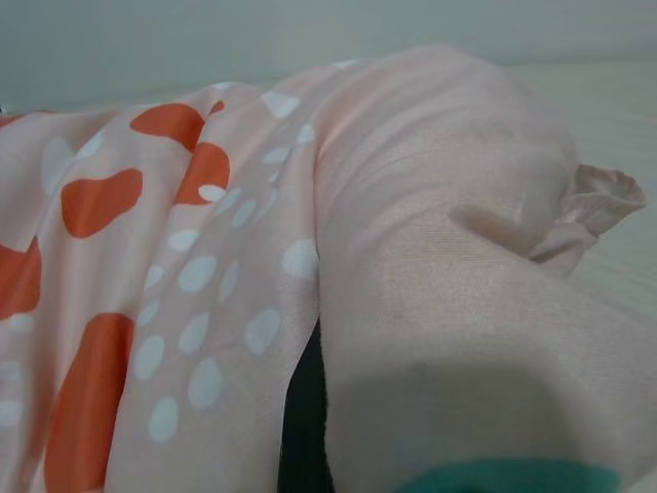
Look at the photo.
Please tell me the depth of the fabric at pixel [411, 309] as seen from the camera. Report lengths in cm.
I'd estimate 7.2 centimetres.
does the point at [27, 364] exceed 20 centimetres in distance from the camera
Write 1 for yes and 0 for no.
0
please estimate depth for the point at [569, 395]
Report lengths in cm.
It's about 6.5 centimetres away.
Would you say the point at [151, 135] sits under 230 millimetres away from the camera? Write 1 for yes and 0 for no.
1
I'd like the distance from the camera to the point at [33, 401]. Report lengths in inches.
Roughly 4.6 inches.
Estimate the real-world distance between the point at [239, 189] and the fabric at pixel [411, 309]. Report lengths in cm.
Estimated: 9.0 centimetres.
